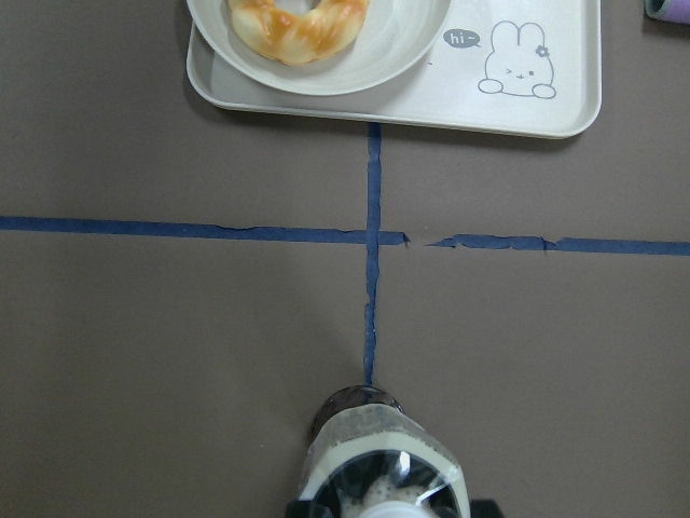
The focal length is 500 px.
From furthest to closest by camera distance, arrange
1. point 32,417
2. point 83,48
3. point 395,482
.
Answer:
point 83,48, point 32,417, point 395,482

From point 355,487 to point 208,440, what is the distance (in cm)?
19.8

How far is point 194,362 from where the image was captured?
34.4cm

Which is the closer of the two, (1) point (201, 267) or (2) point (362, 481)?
(2) point (362, 481)

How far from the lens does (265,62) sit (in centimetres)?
36.9

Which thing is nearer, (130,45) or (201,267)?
(201,267)

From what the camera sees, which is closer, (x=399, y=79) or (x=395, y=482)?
(x=395, y=482)

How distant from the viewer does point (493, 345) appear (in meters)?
0.353

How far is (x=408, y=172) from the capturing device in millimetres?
371

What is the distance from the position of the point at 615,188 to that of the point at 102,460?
41.2cm

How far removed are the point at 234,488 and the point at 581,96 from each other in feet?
1.249

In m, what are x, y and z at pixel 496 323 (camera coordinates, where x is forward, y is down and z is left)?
(0.355, 0.047, -0.107)

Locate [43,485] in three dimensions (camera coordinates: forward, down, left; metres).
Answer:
(0.328, 0.151, 0.200)

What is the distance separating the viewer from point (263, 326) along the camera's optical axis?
350mm

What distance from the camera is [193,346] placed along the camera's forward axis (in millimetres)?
346

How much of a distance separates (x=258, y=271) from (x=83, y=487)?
18.2 cm

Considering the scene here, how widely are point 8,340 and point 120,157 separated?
149 millimetres

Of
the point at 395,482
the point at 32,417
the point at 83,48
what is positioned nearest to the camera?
the point at 395,482

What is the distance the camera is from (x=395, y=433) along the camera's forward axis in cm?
18.4

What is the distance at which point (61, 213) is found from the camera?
358 millimetres

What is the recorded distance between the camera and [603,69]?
0.390 metres

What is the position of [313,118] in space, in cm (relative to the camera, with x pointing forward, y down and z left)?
(37.7, -10.5, 2.5)

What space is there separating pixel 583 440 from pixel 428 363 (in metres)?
0.119
